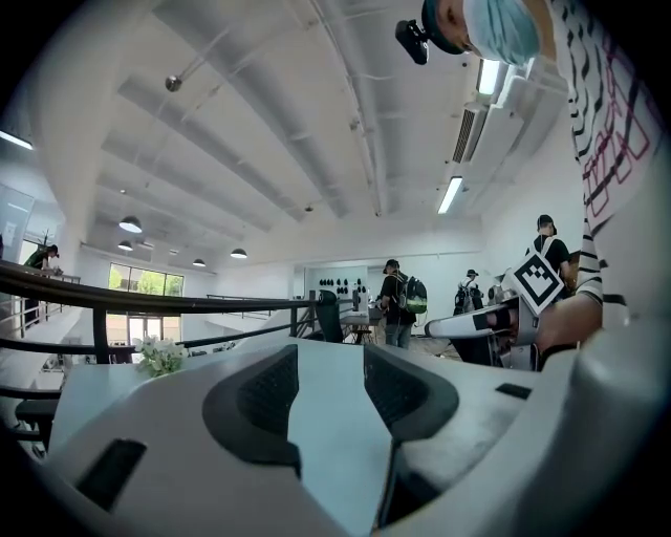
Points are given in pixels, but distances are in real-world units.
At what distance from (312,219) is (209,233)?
429.5cm

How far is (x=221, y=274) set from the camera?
6.550m

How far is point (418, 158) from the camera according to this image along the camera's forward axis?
256.7 cm

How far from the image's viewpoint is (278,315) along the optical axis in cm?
339.1

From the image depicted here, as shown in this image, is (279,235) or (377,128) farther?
(279,235)

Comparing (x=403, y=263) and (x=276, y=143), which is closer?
(x=276, y=143)

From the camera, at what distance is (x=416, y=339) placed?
11.558 feet

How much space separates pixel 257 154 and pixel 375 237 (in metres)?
3.798

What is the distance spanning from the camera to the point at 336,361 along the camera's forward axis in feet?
2.420

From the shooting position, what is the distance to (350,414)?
345 mm

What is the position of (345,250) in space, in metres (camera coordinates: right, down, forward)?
(0.344, -0.576, 4.996)

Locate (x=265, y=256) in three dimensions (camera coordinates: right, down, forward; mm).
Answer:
(-2715, -466, 5957)

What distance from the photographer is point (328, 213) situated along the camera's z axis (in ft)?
16.995

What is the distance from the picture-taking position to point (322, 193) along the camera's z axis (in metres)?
3.846

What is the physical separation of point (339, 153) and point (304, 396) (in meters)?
3.627

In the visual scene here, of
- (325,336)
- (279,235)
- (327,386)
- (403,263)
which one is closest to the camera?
(327,386)

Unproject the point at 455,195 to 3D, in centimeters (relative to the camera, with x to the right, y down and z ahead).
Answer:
(308.8, -185.9, 326.7)

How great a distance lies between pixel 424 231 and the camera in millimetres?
4241

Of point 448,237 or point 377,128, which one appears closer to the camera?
point 377,128

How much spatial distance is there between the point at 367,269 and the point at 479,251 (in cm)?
392.0

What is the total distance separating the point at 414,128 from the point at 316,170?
2.198 metres

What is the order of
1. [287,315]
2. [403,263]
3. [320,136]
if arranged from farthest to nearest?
[403,263], [287,315], [320,136]

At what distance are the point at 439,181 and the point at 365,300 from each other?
4.632 metres
